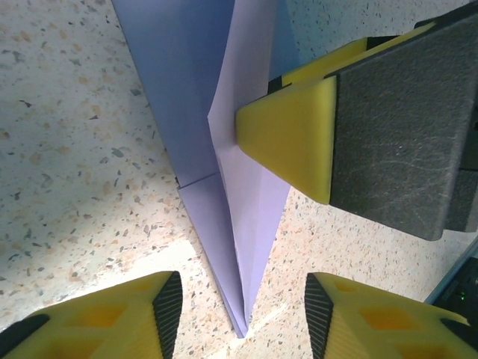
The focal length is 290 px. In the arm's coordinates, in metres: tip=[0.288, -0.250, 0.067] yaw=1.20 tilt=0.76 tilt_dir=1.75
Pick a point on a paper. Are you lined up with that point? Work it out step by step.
Paper: at (176, 39)
Where the gripper would land if it went straight down: (168, 242)
Error right in the picture ≈ 0.005 m
Error up in the picture ≈ 0.092 m
Picture right, in the arm's axes = (cos(yaw), sin(yaw)) = (cos(1.20), sin(1.20)) = (0.362, 0.932)
Picture up, in the arm's axes = (-sin(yaw), cos(yaw)) = (-0.932, 0.362)
Move = error right × picture right + error up × picture up = 0.005 × (0.362, 0.932) + 0.092 × (-0.932, 0.362) = (-0.084, 0.038) m
Target = tip + move = (0.288, -0.250) + (-0.084, 0.038) = (0.204, -0.212) m
Length of the move = √((-0.084)² + 0.038²) = 0.092 m
Lined up (within 0.02 m)? 0.092 ≥ 0.02, so no
